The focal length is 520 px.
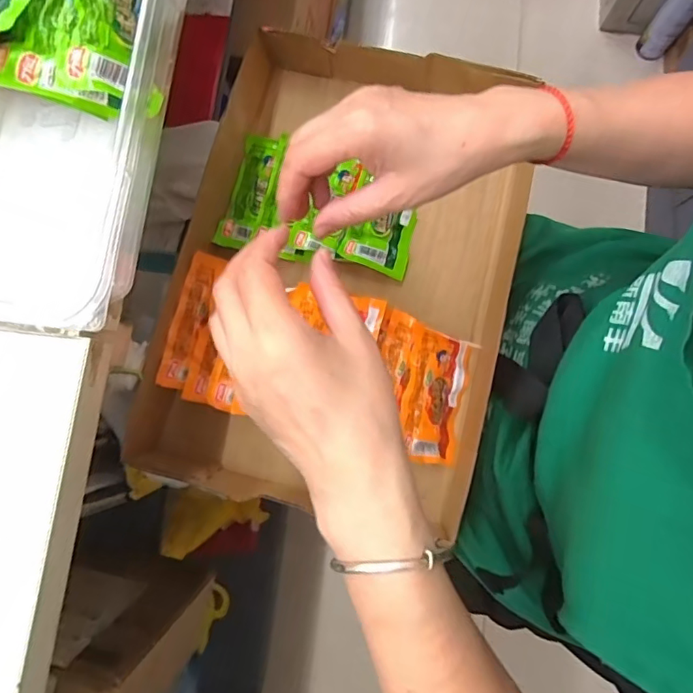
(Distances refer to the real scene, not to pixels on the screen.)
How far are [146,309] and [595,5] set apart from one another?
4.281ft

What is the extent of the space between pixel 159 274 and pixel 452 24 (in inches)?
42.98

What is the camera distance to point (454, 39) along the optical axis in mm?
1273

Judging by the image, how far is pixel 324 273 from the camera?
0.279 metres

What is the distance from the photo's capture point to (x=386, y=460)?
0.813 feet

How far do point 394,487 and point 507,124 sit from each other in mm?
197

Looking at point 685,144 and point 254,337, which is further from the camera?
point 685,144

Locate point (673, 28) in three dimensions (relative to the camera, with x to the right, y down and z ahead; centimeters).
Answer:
(72.9, -70.5, 102.9)

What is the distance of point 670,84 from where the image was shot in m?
0.294

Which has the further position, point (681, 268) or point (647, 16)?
point (647, 16)

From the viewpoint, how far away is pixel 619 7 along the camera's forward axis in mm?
1085

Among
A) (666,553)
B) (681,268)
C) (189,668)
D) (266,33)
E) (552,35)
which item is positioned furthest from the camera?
(552,35)

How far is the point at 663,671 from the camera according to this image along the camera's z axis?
0.206m

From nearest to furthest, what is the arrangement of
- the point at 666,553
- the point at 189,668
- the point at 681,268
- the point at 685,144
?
the point at 666,553, the point at 681,268, the point at 685,144, the point at 189,668

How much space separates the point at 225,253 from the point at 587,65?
4.008 ft

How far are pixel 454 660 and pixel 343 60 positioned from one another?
1.534 ft

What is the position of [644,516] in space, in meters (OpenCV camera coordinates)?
(0.129, 0.072, 0.229)

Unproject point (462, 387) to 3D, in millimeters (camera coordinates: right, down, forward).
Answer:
(108, 34, 479)

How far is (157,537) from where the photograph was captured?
69.7 cm

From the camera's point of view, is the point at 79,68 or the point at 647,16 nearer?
the point at 79,68

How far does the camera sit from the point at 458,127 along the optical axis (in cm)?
26.5

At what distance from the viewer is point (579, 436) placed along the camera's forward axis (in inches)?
12.11

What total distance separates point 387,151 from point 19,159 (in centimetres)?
21.6
